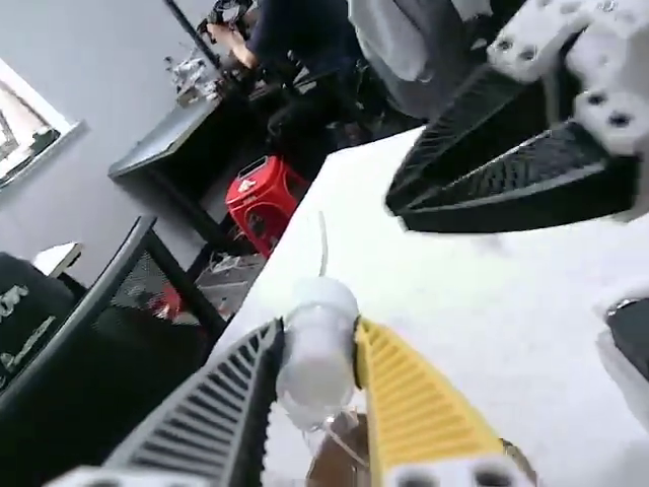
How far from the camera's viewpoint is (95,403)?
23.34 inches

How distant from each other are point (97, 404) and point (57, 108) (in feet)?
6.44

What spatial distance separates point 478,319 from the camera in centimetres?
43.9

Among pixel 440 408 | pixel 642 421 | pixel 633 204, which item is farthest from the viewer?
pixel 642 421

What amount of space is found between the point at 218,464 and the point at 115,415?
63.1cm

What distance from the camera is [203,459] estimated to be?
0.08m

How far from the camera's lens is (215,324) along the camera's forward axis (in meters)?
0.75

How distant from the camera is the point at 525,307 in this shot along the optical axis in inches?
16.54

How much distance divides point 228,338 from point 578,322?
0.43 meters

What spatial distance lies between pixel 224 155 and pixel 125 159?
18.88 inches

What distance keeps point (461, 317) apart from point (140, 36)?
8.446 ft

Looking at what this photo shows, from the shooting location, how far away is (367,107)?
192.1cm

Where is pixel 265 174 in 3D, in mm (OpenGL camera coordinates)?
(-262, 301, -1975)

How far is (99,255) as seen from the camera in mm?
2143

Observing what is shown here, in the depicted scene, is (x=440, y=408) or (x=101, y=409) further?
(x=101, y=409)

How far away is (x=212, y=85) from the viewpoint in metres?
2.22

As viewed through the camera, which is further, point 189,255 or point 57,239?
point 189,255

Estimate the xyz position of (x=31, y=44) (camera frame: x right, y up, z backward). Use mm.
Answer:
(-1314, 892, -2041)

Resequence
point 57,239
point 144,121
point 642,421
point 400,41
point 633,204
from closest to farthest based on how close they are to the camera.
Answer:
1. point 633,204
2. point 642,421
3. point 400,41
4. point 57,239
5. point 144,121

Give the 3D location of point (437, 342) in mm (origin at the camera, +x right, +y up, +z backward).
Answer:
(109, -96, -445)

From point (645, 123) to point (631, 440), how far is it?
270 millimetres

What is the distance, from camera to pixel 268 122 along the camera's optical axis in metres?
2.10

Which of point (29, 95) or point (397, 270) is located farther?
point (29, 95)
